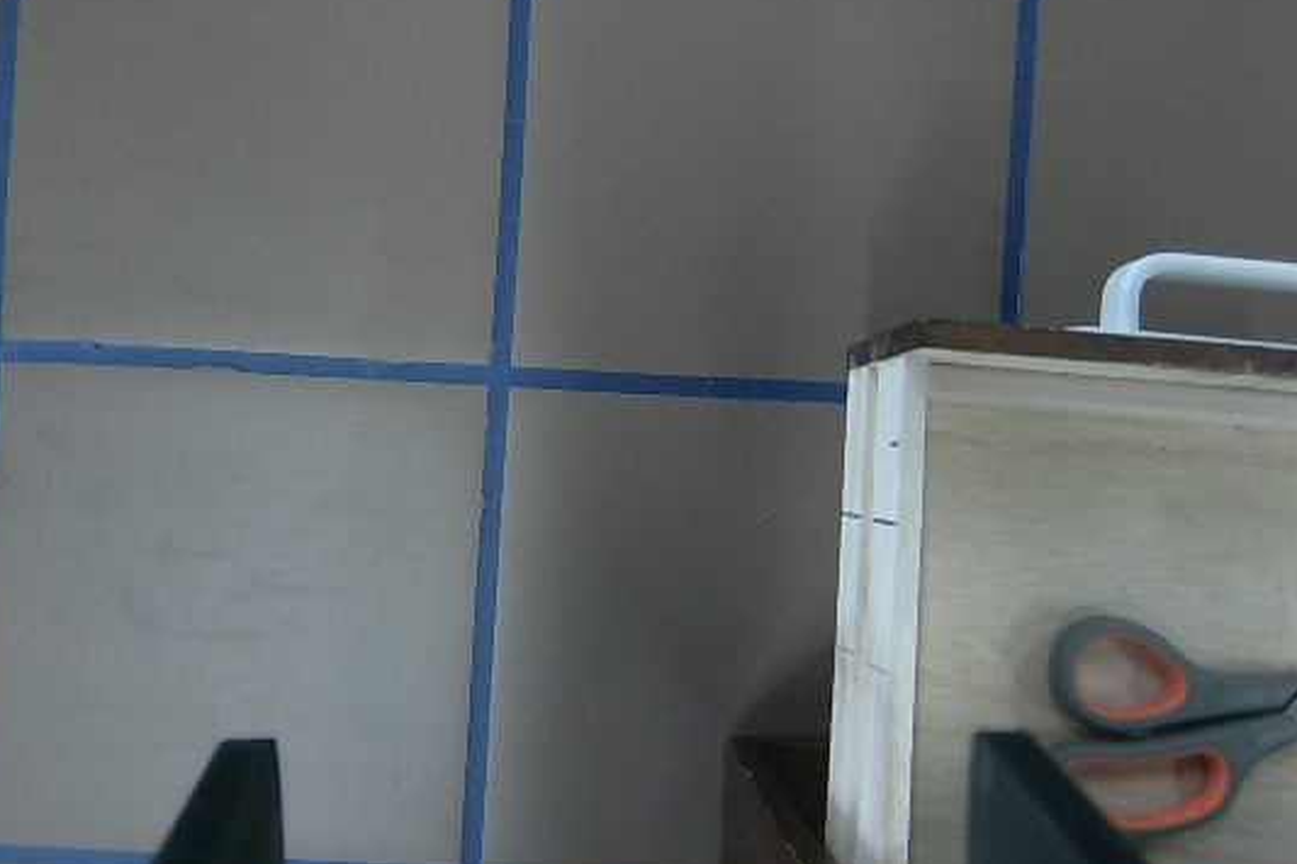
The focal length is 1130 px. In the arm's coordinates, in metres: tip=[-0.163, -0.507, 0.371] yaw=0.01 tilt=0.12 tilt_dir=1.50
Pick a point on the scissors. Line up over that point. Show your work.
Scissors: at (1186, 728)
Where the gripper would land: (550, 485)
Error right in the image ≈ 0.225 m
Error up in the image ≈ -0.078 m
Image right, in the arm's axes = (cos(yaw), sin(yaw)) = (cos(0.01), sin(0.01)) = (1.000, 0.010)
Image up, in the arm's axes = (-sin(yaw), cos(yaw)) = (-0.010, 1.000)
Move = error right · image right + error up · image up = 0.225 · (1.000, 0.010) + (-0.078) · (-0.010, 1.000) = (0.226, -0.076) m
Goal = tip + move = (-0.163, -0.507) + (0.226, -0.076) = (0.063, -0.583) m
Distance to move = √(0.226² + (-0.076)²) = 0.238 m
Lined up before moving (within 0.02 m)? 0.238 ≥ 0.02, so no
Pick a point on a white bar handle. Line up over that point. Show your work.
White bar handle: at (1169, 266)
Where the gripper would land: (550, 485)
Error right in the image ≈ 0.214 m
Error up in the image ≈ 0.088 m
Image right, in the arm's axes = (cos(yaw), sin(yaw)) = (cos(0.01), sin(0.01)) = (1.000, 0.010)
Image up, in the arm's axes = (-sin(yaw), cos(yaw)) = (-0.010, 1.000)
Move = error right · image right + error up · image up = 0.214 · (1.000, 0.010) + 0.088 · (-0.010, 1.000) = (0.213, 0.090) m
Goal = tip + move = (-0.163, -0.507) + (0.213, 0.090) = (0.050, -0.417) m
Distance to move = √(0.213² + 0.090²) = 0.231 m
Lined up before moving (within 0.02 m)? 0.231 ≥ 0.02, so no
